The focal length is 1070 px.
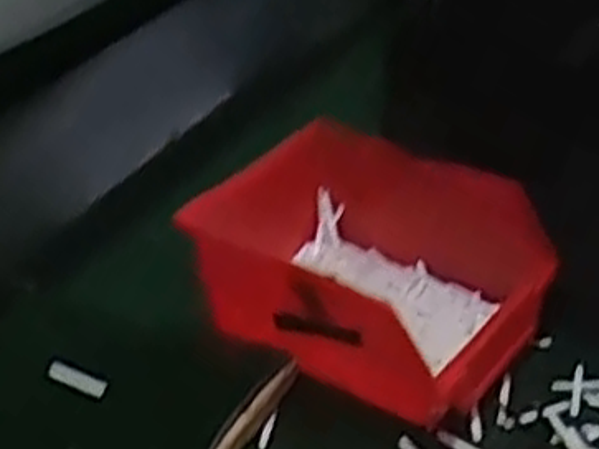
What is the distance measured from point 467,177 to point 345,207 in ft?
0.255

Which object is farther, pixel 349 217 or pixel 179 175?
pixel 179 175

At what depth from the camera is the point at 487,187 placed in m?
0.490

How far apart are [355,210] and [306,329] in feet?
0.327

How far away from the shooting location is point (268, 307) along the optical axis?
0.479 metres

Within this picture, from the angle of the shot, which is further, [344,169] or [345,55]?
[345,55]

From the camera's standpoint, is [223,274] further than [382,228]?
No

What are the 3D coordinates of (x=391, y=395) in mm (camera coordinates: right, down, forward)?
(39, 72, 451)

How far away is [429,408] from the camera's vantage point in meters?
0.440

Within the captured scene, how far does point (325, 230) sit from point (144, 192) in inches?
15.11

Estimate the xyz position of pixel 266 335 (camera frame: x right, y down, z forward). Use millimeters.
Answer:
(-14, 50, 489)

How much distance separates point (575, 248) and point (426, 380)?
0.104 m

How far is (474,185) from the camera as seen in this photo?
495mm

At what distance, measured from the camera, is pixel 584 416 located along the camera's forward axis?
456 millimetres

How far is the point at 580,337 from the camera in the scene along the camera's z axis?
0.499 meters

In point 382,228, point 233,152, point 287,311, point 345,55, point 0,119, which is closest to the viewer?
point 287,311

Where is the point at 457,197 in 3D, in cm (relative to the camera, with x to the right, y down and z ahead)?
(7.5, -1.3, 50.4)

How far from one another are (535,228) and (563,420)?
3.50 inches

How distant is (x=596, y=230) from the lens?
47.1 centimetres

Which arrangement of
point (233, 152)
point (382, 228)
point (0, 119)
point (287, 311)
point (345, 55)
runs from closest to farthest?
point (287, 311) → point (382, 228) → point (345, 55) → point (233, 152) → point (0, 119)

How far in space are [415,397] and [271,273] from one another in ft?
0.268

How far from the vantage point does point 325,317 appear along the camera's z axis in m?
0.456

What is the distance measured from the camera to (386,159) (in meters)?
0.527
